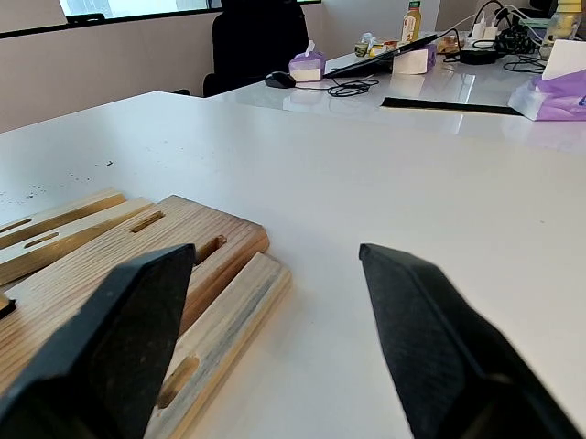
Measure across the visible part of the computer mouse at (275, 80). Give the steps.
Actual size ~ 9.4 cm
Edge pixels: (265, 80), (295, 80)
Size in pixels = 295 - 265 = 30 px
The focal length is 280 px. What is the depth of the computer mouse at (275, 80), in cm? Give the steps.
Distance = focal length * actual size / size in pixels = 280 * 9.4 / 30 = 87.7 cm
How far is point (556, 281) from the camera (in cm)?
20.6
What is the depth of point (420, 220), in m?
0.28
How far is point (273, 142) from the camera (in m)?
0.48
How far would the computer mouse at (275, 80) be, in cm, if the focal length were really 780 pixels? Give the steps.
Distance = focal length * actual size / size in pixels = 780 * 9.4 / 30 = 244.4 cm
